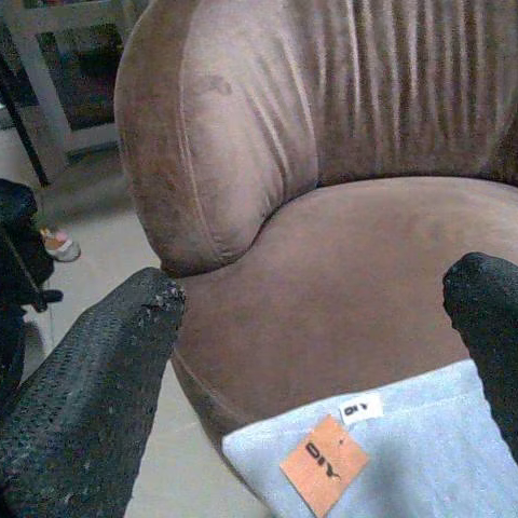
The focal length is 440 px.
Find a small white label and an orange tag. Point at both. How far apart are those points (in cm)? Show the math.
Small white label: pixel (364, 407), depth ≈ 28.4 cm
Orange tag: pixel (324, 464), depth ≈ 27.1 cm
Difference in the image plane ≈ 4.1 cm
Depth difference = 28.4 - 27.1 = 1.3 cm
Total distance = sqrt(difference in the image plane^2 + depth difference^2) = sqrt(4.1^2 + 1.3^2) = 4.3 cm
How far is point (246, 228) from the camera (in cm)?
63.9
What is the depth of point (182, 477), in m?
0.806
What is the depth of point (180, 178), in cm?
53.2
